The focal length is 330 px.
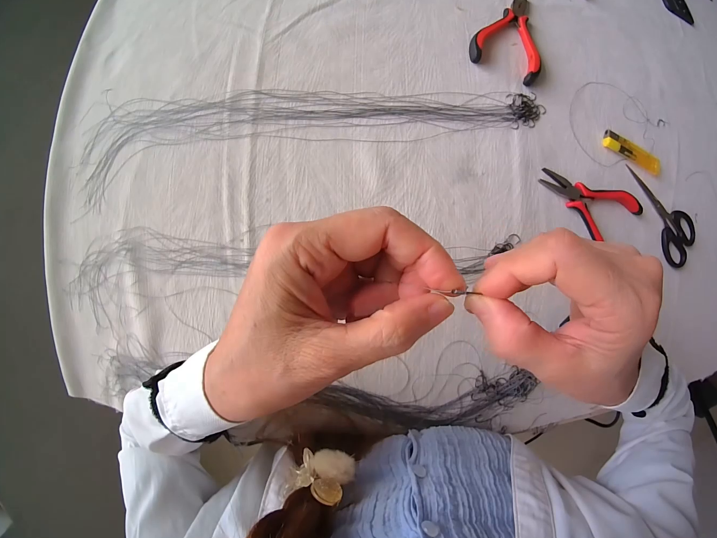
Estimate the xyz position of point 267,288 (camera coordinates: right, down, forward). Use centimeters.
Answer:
(-3.3, 0.7, 11.6)

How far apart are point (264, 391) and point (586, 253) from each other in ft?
0.417

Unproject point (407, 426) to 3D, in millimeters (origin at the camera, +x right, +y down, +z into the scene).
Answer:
(41, 143, 274)

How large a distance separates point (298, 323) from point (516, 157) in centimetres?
23.4

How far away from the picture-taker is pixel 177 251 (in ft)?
0.902

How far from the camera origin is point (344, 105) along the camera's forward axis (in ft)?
0.834

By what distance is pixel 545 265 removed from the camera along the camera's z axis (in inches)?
3.88

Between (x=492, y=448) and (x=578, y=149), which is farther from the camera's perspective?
(x=578, y=149)

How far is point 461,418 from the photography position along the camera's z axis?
27.1 centimetres

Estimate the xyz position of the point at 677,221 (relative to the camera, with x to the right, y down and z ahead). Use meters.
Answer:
(0.351, -0.052, 0.236)

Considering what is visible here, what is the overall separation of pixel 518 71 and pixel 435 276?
25.2 centimetres

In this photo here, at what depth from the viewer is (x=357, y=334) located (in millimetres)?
116

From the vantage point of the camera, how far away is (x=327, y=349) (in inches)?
4.53

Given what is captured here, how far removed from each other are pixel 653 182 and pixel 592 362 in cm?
28.8

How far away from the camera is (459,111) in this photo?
0.814 ft

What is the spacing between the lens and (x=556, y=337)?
114 mm

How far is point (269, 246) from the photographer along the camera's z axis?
117 mm

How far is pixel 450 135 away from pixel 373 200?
8.6 cm

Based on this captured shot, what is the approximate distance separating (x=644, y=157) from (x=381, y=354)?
0.347 m
